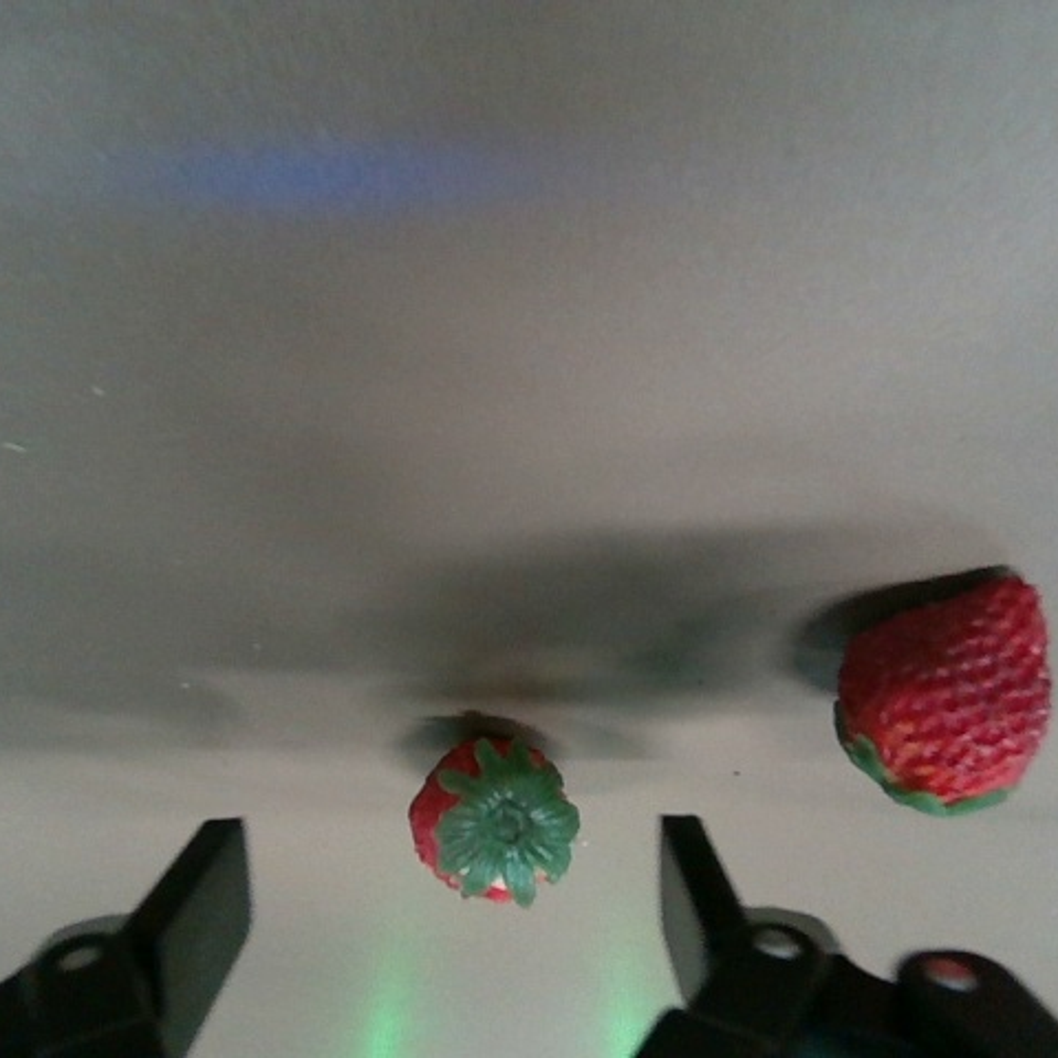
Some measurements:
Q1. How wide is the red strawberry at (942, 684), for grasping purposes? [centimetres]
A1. 3.2

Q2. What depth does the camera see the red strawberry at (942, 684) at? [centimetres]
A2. 13.0

